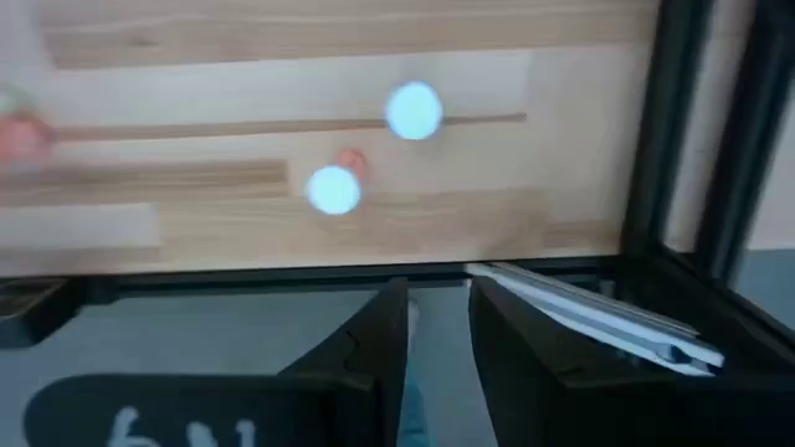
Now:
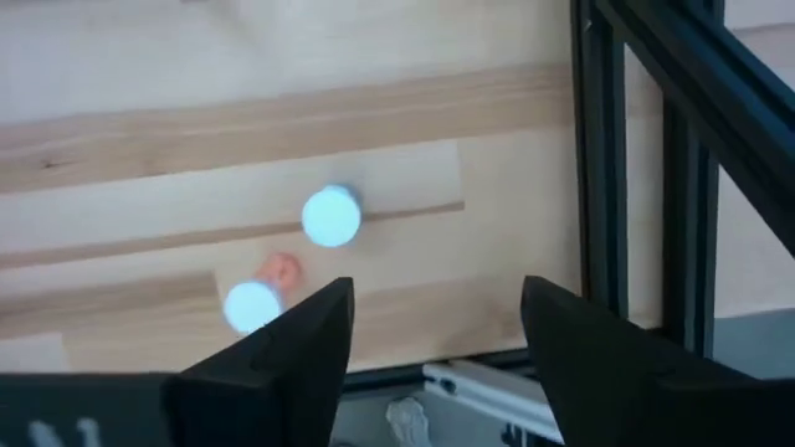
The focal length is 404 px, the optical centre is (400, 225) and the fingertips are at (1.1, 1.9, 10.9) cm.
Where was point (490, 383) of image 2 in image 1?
[529, 283]
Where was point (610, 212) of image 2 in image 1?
[668, 137]
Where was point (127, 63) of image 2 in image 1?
out of view
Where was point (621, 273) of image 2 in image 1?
[667, 198]
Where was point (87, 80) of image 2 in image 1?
out of view
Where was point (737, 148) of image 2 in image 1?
out of view
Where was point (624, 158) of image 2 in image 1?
[694, 81]
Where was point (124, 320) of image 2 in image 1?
[209, 198]
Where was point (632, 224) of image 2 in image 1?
[688, 149]
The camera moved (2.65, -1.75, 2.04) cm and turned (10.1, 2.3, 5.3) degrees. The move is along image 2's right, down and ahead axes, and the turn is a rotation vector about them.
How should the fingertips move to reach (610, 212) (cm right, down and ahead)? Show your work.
Match in image 1: (668, 137)
Lens distortion: small, but the shift is too small to rely on once the turn is undone
Estimated depth ≈ 24.1 cm
Right of the camera ≈ 12.7 cm
Down from the camera ≈ -0.7 cm
Offset = (right, down, depth) - fingertips = (12.7, -0.7, 24.1) - (1.1, 1.9, 10.9) = (11.6, -2.6, 13.2) cm
Between the fingers? no
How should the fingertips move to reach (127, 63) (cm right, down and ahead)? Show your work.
Match in image 1: out of view, so can't triangulate
Estimated depth ≈ 22.3 cm
Right of the camera ≈ -15.3 cm
Down from the camera ≈ -9.1 cm
Offset = (right, down, depth) - fingertips = (-15.3, -9.1, 22.3) - (1.1, 1.9, 10.9) = (-16.4, -11.0, 11.4) cm
Between the fingers? no
